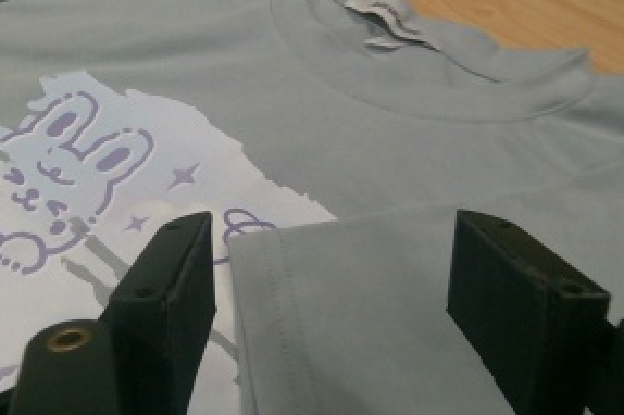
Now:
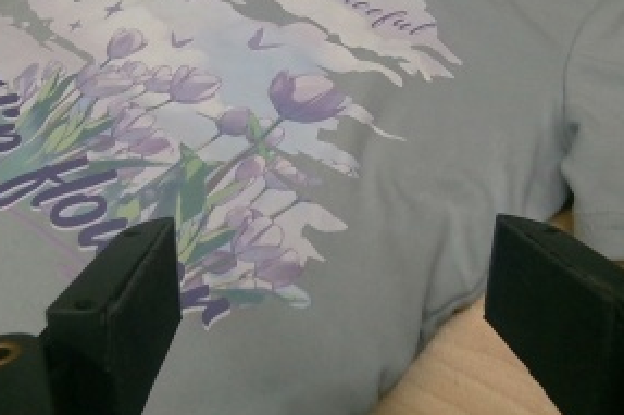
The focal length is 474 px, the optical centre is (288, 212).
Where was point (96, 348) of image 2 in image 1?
on the gripper
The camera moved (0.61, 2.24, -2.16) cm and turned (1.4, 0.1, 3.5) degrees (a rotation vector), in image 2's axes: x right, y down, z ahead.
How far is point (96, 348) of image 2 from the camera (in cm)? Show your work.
Same point in image 1: it moves with the camera, so can't triangulate
Estimated depth: about 6.6 cm
